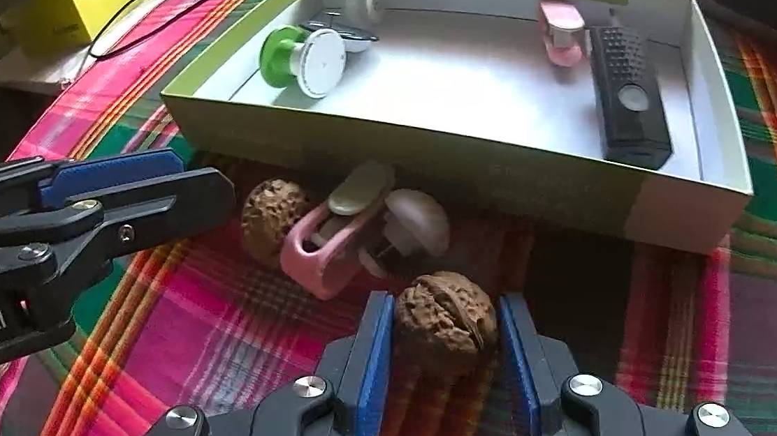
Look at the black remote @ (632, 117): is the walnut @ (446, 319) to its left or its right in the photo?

left

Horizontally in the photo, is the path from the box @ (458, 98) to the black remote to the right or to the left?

right

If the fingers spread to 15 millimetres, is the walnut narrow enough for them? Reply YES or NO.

NO

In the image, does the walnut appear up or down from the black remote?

down

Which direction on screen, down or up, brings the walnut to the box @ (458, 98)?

up

